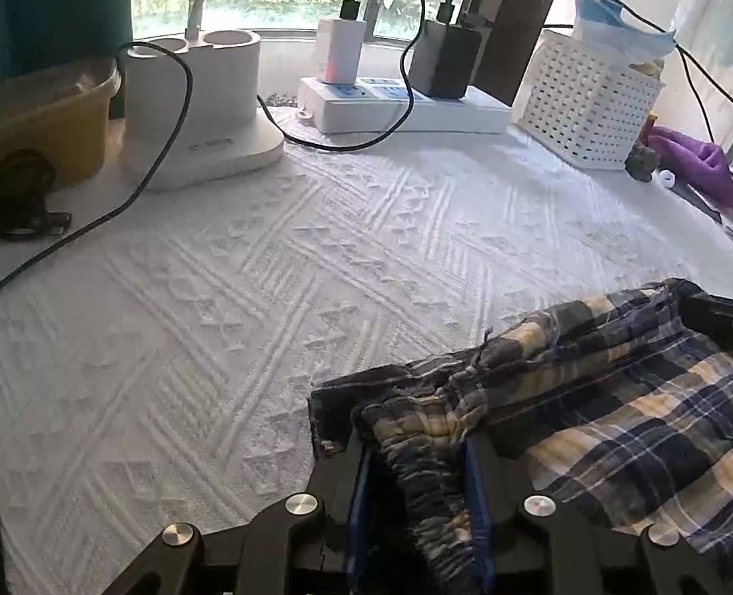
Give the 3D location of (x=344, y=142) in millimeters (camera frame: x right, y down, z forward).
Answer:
(-17, -111, 280)

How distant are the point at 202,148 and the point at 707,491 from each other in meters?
0.299

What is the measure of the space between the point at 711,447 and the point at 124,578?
18.2cm

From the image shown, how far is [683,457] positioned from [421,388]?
9.9 centimetres

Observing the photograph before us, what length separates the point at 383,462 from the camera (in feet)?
0.335

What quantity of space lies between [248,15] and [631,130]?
172.9cm

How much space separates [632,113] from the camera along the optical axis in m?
0.302

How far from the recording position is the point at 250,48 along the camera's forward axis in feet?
0.716

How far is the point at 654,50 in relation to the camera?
249mm

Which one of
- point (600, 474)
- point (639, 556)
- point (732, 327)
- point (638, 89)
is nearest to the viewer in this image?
point (639, 556)

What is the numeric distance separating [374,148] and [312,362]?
0.188 metres

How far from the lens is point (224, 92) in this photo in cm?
22.1

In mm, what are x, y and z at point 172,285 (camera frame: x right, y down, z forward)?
(-84, -6, 162)

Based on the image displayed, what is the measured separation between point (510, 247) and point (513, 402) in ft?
0.395

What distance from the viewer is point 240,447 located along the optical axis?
0.121 meters

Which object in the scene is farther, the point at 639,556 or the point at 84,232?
the point at 84,232

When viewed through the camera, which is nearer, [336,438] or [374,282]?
[336,438]

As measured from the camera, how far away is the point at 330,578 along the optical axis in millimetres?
63

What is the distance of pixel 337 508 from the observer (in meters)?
0.079

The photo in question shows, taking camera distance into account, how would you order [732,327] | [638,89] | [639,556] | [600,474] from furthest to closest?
1. [638,89]
2. [732,327]
3. [600,474]
4. [639,556]

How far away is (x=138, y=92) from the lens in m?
0.197

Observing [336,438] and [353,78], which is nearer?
[336,438]

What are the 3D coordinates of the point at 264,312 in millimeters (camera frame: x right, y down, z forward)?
(-41, 6, 162)
